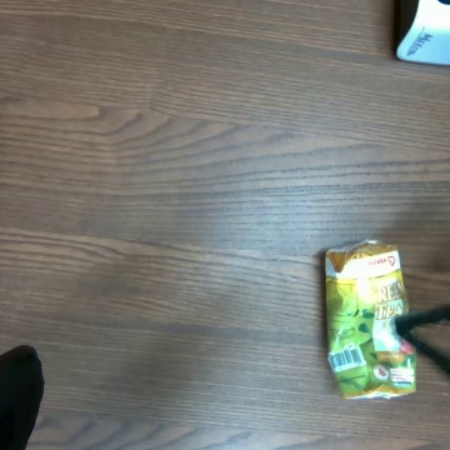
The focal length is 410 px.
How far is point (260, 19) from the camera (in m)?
0.405
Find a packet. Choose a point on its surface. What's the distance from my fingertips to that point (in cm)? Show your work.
Where the fingertips would meet: pixel (243, 370), depth ~ 9.5 cm
Packet: pixel (373, 356), depth ~ 33.6 cm
Forward = object depth - fingertip depth = 33.6 - 9.5 = 24.1 cm
Right of the fingertips ~ 10.5 cm
Down from the fingertips ~ 7.4 cm
Distance = sqrt(forward**2 + right**2 + down**2) = sqrt(24.1**2 + 10.5**2 + 7.4**2) = 27.3 cm
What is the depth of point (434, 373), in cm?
39.1
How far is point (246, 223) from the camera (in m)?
0.386
